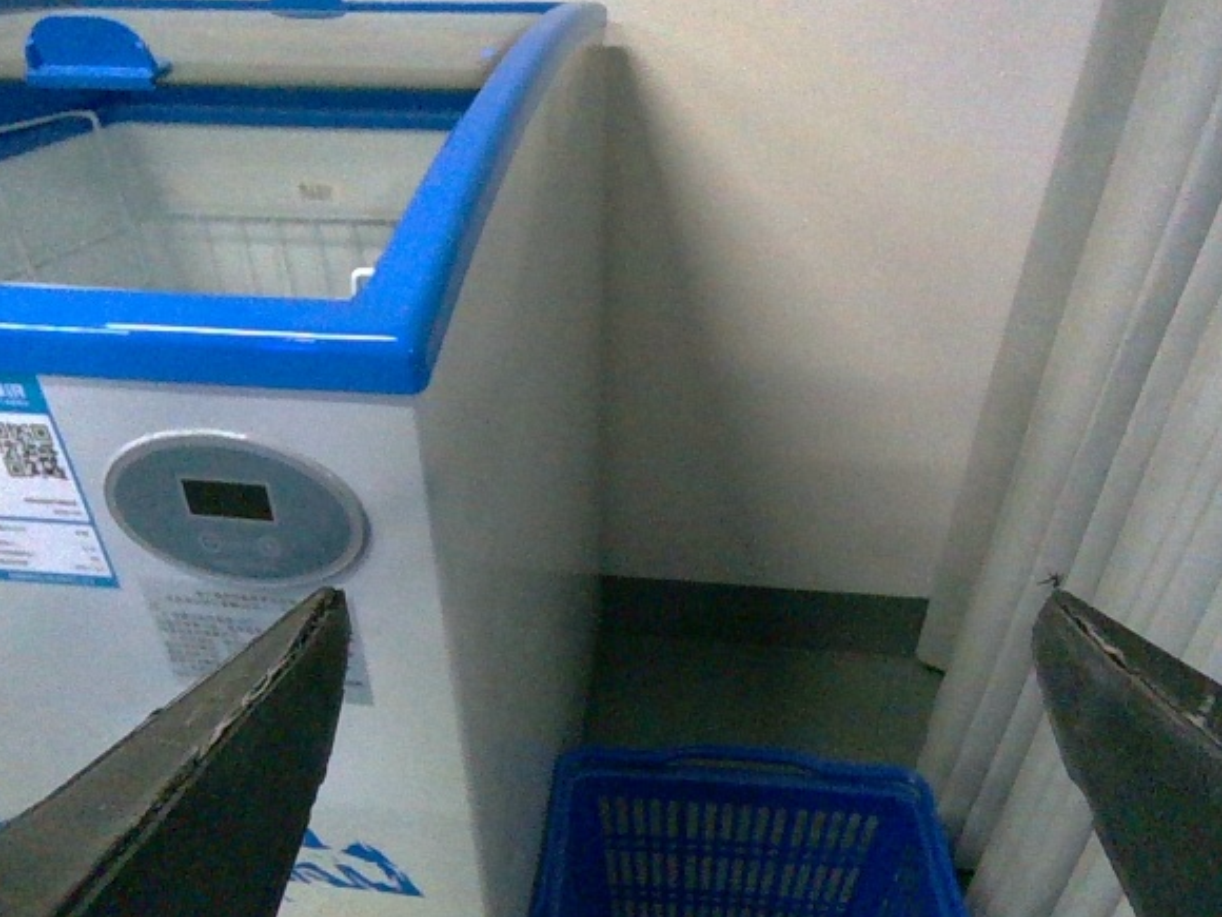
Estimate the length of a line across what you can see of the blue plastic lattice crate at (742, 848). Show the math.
Actual span ≈ 33.6 cm
Edge pixels: (546, 837), (942, 837)
Span in the image = 942 − 546 = 396 px
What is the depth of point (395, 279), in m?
0.342
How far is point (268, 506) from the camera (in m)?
0.361
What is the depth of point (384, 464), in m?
0.342
